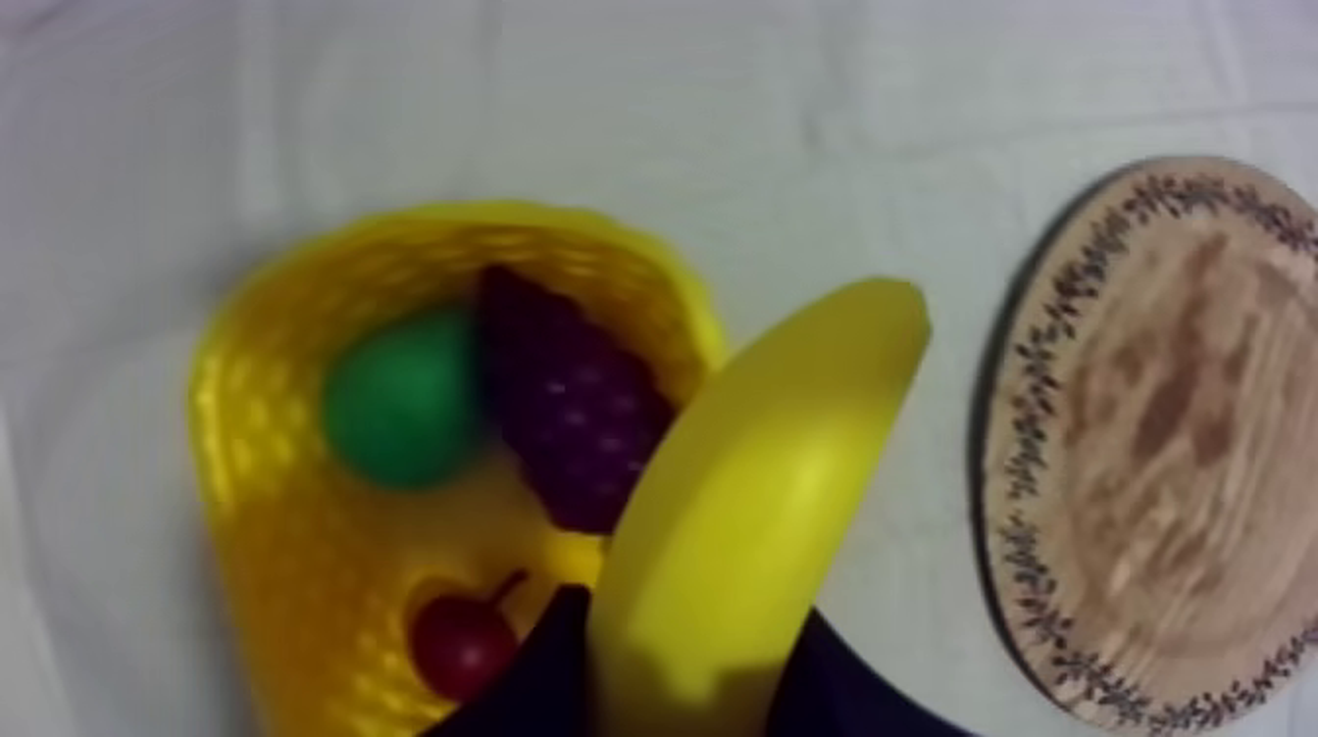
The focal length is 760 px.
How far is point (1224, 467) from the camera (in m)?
0.326
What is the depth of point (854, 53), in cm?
33.3
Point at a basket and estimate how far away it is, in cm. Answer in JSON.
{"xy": [263, 512], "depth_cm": 25.4}
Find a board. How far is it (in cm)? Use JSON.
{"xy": [1158, 440], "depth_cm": 32.8}
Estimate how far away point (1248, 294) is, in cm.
32.3
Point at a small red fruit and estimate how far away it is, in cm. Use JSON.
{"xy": [461, 639], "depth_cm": 30.1}
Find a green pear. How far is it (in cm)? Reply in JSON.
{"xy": [401, 398], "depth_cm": 28.5}
